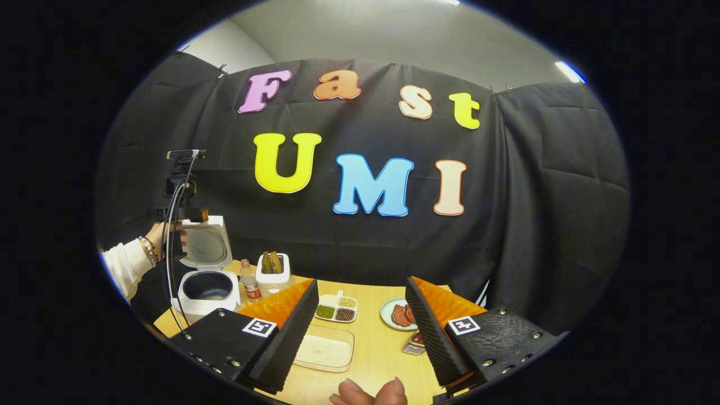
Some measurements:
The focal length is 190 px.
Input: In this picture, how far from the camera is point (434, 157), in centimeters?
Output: 79.4 cm
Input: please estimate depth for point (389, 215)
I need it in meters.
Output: 0.828 m
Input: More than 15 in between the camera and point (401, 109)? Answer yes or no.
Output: yes
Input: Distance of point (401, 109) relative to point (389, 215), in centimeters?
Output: 58.6 cm
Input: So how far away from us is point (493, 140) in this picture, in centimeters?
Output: 79.4 cm
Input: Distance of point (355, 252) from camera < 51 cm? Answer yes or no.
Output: no
